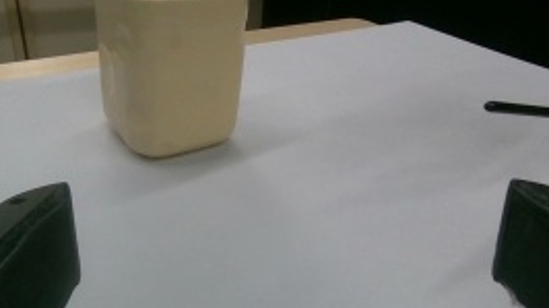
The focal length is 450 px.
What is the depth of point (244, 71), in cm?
46.6
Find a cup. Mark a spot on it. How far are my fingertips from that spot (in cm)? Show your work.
Where the fingertips would meet: pixel (280, 199), depth ~ 11.4 cm
Cup: pixel (172, 63), depth ~ 26.9 cm
Forward = object depth - fingertip depth = 26.9 - 11.4 = 15.5 cm
Right of the fingertips ~ -5.2 cm
Down from the fingertips ~ -7.1 cm
Straight-line distance = sqrt(forward**2 + right**2 + down**2) = sqrt(15.5**2 + (-5.2)**2 + (-7.1)**2) = 17.8 cm
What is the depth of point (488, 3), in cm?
104.9
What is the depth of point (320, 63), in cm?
50.7
